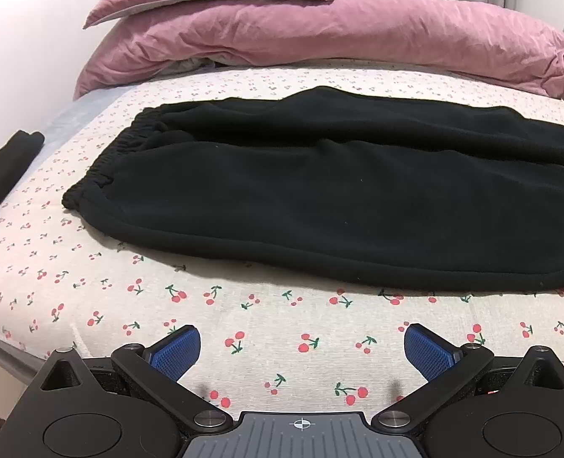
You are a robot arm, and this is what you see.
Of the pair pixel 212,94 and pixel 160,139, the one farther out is pixel 212,94.
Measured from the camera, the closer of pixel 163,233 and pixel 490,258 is pixel 490,258.
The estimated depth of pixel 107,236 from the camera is 271 millimeters.
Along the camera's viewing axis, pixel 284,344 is 179 millimeters out.
